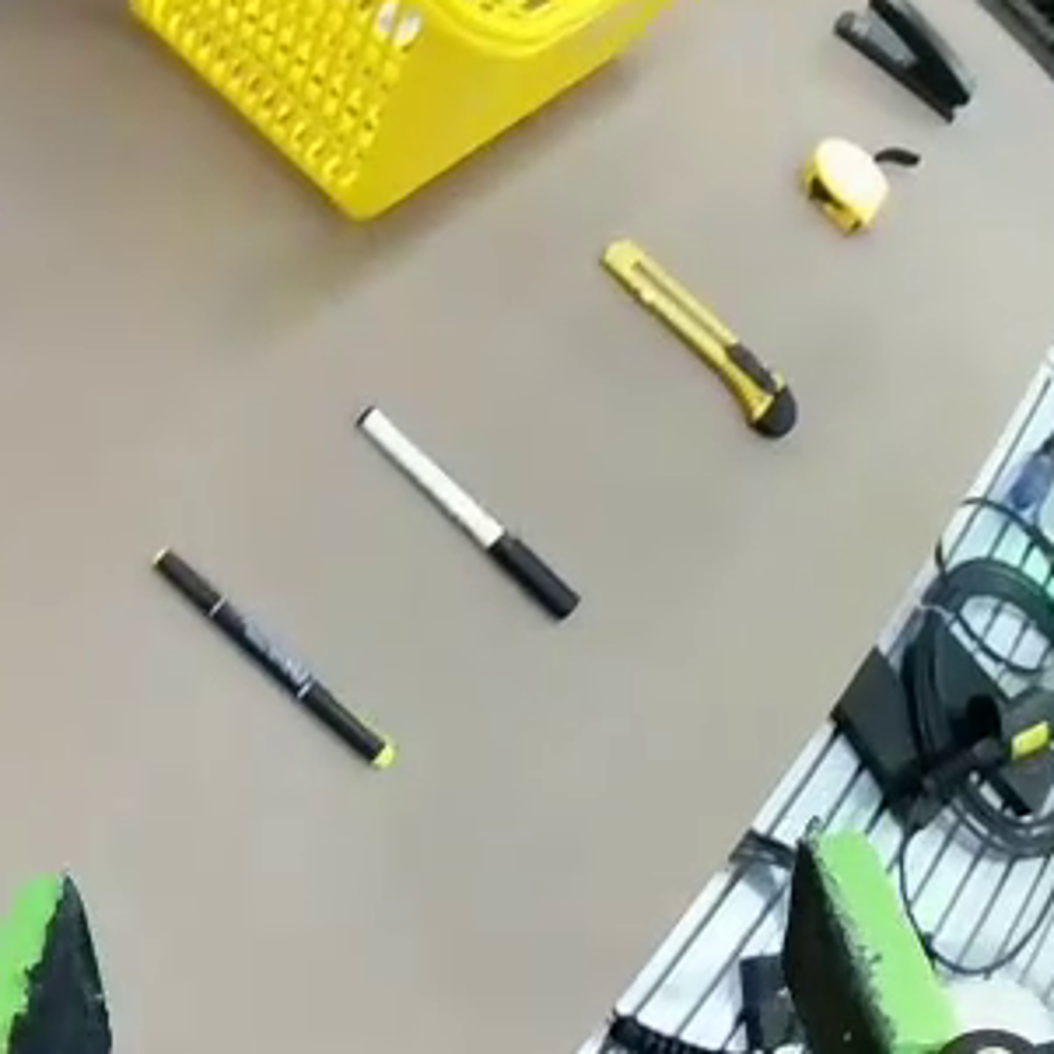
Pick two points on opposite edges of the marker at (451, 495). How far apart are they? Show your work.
Actual size: about 13.7 cm
Endpoints: (365, 412), (571, 612)
Size in the image = sqrt((571 - 365)^2 + (612 - 412)^2) = 287 px
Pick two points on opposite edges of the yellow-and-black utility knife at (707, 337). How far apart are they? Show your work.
Actual size: about 14.3 cm
Endpoints: (620, 242), (790, 428)
Size in the image = sqrt((790 - 620)^2 + (428 - 242)^2) = 252 px
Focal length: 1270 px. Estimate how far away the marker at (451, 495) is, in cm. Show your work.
Depth = focal length * actual size / size in the image = 1270 * 13.7 / 287 = 60.6 cm
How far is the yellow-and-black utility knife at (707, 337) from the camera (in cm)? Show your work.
Depth = focal length * actual size / size in the image = 1270 * 14.3 / 252 = 72.1 cm
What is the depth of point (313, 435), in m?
0.597
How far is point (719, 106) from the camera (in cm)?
80.4
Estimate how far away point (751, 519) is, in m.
0.665
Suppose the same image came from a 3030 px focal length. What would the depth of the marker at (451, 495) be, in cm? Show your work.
Depth = focal length * actual size / size in the image = 3030 * 13.7 / 287 = 144.6 cm
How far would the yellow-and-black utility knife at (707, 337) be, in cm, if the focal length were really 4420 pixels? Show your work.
Depth = focal length * actual size / size in the image = 4420 * 14.3 / 252 = 250.8 cm
